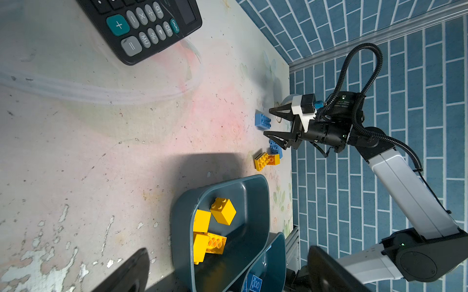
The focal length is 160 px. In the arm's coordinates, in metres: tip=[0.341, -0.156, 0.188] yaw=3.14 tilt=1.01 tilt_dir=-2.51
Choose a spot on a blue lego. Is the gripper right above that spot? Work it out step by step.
Blue lego: at (262, 120)
Spot straight below the gripper: (111, 209)
Offset right in the picture ≈ 0.372 m
Offset up in the picture ≈ 0.181 m
Picture right, in the arm's axes = (cos(yaw), sin(yaw)) = (cos(3.14), sin(3.14)) = (-1.000, 0.002)
Picture up, in the arm's axes = (-sin(yaw), cos(yaw)) = (-0.002, -1.000)
Move = offset right · picture right + offset up · picture up = 0.372 · (-1.000, 0.002) + 0.181 · (-0.002, -1.000) = (-0.372, -0.180) m
New position = tip + move = (0.341, -0.156) + (-0.372, -0.180) = (-0.031, -0.336) m
Length of the move = √((-0.372)² + (-0.180)²) = 0.413 m
Lined up (within 0.02 m)? 0.413 ≥ 0.02, so no
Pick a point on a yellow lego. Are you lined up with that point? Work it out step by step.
Yellow lego: at (223, 211)
Spot straight below the gripper: (111, 209)
Offset right in the picture ≈ 0.173 m
Offset up in the picture ≈ -0.031 m
Picture right, in the arm's axes = (cos(yaw), sin(yaw)) = (cos(3.14), sin(3.14)) = (-1.000, 0.002)
Picture up, in the arm's axes = (-sin(yaw), cos(yaw)) = (-0.002, -1.000)
Move = offset right · picture right + offset up · picture up = 0.173 · (-1.000, 0.002) + (-0.031) · (-0.002, -1.000) = (-0.173, 0.031) m
New position = tip + move = (0.341, -0.156) + (-0.173, 0.031) = (0.168, -0.125) m
Length of the move = √((-0.173)² + 0.031²) = 0.176 m
Lined up (within 0.02 m)? 0.176 ≥ 0.02, so no
